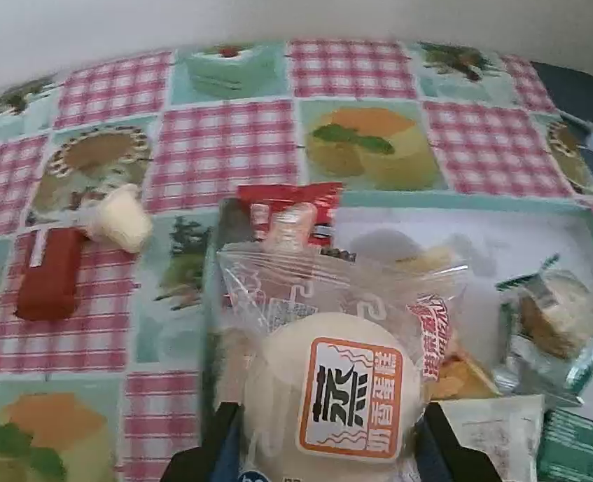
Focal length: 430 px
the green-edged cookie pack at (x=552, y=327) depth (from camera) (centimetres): 21.0
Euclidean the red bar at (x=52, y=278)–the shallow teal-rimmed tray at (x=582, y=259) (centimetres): 39.9
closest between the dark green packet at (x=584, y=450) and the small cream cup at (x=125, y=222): dark green packet
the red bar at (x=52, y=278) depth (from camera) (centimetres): 26.3
